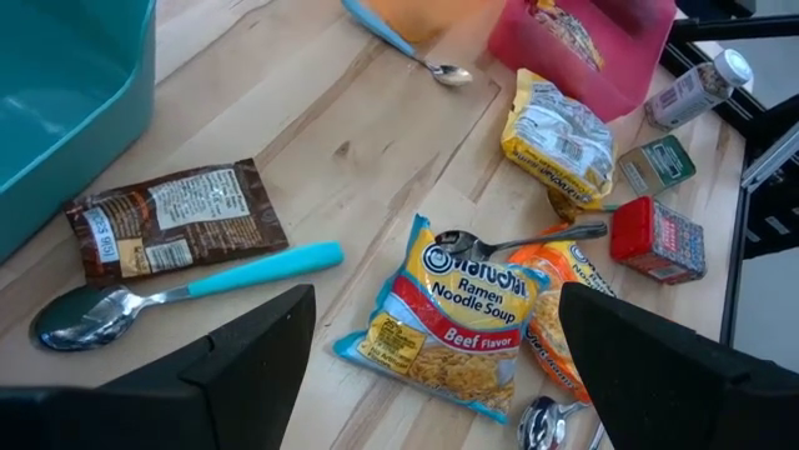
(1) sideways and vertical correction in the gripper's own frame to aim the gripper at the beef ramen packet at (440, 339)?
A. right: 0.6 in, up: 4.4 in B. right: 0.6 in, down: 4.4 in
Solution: B
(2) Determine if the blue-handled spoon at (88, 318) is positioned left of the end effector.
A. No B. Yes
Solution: B
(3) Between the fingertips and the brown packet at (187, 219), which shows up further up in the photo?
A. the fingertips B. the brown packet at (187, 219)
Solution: B
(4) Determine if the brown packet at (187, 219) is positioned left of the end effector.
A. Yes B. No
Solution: A
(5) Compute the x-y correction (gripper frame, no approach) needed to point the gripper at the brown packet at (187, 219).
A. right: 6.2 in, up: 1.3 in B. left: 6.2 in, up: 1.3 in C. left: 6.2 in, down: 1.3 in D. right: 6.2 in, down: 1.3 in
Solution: C
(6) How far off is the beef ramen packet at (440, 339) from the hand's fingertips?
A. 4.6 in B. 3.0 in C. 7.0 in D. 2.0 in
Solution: C
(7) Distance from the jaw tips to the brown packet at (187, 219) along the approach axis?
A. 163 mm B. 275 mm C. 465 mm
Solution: A
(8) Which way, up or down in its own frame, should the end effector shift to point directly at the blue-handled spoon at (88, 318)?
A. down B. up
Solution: A
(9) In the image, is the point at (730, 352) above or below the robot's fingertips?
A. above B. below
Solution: B
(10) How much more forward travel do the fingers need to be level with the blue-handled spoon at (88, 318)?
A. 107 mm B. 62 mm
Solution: A
